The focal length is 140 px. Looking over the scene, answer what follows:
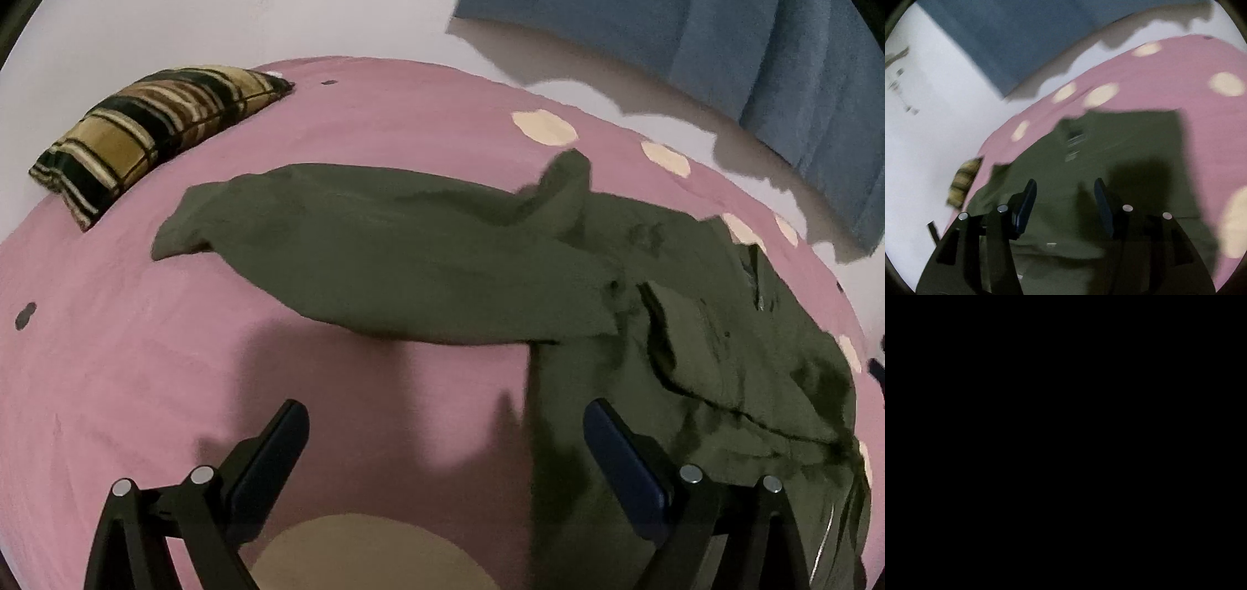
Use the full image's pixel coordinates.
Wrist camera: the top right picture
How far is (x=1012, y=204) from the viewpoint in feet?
0.272

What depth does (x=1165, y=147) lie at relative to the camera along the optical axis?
6.69 inches

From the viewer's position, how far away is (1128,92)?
0.320 meters

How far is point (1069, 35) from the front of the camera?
508 millimetres

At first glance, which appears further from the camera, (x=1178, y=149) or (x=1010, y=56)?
(x=1010, y=56)

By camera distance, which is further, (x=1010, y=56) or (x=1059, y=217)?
(x=1010, y=56)

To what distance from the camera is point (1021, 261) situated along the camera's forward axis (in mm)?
196

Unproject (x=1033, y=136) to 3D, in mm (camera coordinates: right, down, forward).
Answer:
(-126, -41, 504)

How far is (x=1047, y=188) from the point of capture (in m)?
0.291

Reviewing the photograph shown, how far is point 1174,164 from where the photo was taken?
0.146 metres

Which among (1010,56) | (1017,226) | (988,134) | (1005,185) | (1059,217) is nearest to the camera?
(1017,226)

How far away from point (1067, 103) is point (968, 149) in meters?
1.139

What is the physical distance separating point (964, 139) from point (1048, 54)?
3.559 ft

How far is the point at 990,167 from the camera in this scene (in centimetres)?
61.6

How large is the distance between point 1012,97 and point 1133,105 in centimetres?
86.6

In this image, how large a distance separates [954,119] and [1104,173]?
1418mm

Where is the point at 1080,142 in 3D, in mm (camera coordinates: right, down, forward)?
(28, -12, 318)
